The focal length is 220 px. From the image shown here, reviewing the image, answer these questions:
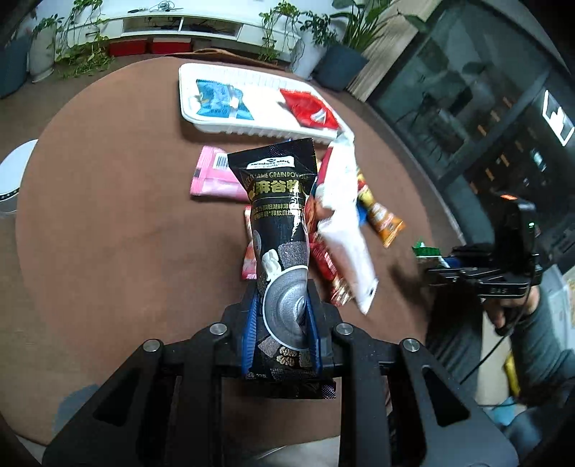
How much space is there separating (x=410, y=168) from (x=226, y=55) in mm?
2055

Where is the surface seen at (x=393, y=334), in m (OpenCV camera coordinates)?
(0.129, 0.119, 0.208)

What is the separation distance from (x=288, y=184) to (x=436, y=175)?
2.627 metres

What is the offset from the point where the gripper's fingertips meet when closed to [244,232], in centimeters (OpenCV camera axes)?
(-3.2, -3.2, 6.8)

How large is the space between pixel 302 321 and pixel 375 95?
9.864ft

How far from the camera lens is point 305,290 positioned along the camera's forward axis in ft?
0.337

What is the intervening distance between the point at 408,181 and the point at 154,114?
1.604ft

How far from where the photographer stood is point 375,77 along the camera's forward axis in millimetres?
1908

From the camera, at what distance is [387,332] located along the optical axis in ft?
0.675

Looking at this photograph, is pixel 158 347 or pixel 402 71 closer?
pixel 158 347

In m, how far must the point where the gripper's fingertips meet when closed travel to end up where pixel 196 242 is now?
0.086

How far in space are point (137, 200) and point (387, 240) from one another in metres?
0.296

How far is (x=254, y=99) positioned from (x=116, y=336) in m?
0.377

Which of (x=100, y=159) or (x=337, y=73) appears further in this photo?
(x=337, y=73)

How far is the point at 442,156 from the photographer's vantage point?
1926mm

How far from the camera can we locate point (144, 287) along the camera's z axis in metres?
0.140

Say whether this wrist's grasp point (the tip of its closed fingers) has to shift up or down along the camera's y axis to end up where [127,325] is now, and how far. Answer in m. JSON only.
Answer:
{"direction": "down", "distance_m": 0.035}

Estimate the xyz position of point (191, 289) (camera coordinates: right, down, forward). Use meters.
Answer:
(-0.068, 0.046, 0.156)

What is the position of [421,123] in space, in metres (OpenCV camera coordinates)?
(1.688, -1.270, 2.028)

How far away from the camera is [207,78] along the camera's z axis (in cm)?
29.8

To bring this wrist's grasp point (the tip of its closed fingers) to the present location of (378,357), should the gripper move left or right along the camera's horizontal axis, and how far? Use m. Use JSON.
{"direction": "right", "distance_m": 0.036}

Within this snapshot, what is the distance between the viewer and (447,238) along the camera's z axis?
1.514m

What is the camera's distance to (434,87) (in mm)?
1720

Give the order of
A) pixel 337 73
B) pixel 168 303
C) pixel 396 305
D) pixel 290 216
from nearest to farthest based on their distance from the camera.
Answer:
pixel 290 216 → pixel 168 303 → pixel 396 305 → pixel 337 73

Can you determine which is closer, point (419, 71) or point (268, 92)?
point (268, 92)

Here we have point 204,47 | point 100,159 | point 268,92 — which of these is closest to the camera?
point 100,159

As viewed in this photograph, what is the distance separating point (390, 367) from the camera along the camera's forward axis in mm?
62
